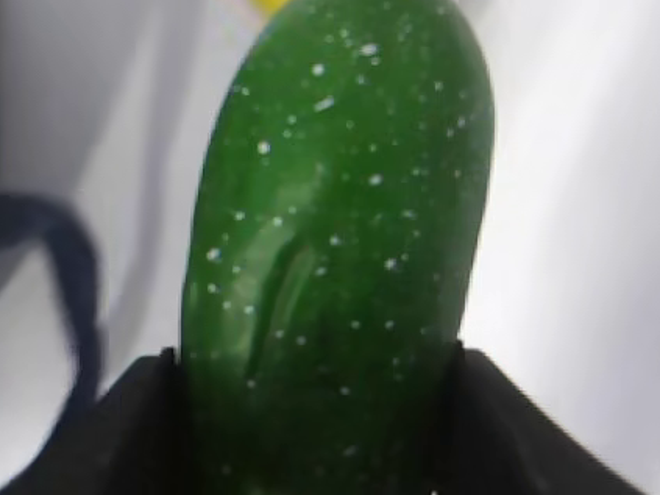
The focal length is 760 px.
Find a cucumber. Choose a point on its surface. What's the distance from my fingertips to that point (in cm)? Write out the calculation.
Where the fingertips would meet: at (305, 401), depth ≈ 12.1 cm
Cucumber: at (345, 177), depth ≈ 10.2 cm
Ahead = object depth - fingertip depth = 10.2 - 12.1 = -1.9 cm
Right of the fingertips ≈ 0.6 cm
Down from the fingertips ≈ -3.4 cm
Distance = sqrt(ahead^2 + right^2 + down^2) = sqrt((-1.9)^2 + 0.6^2 + (-3.4)^2) = 3.9 cm
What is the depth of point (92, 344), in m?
0.296
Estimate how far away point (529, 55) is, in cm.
26.3
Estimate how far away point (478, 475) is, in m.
0.097
